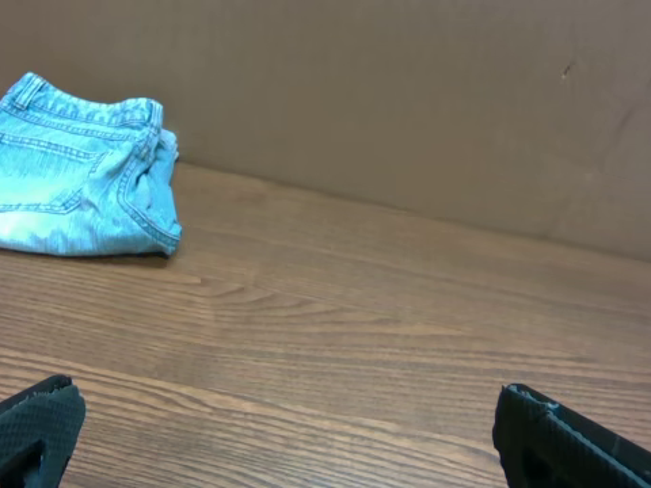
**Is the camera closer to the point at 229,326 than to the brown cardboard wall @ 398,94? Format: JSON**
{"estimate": true}

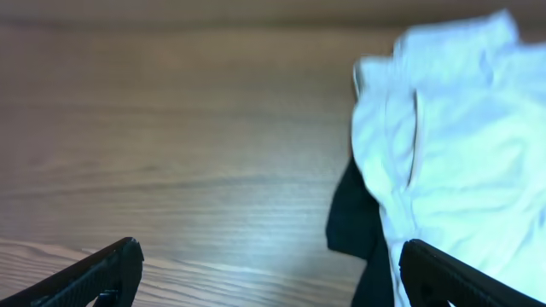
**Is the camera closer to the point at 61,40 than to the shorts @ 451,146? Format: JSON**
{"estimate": false}

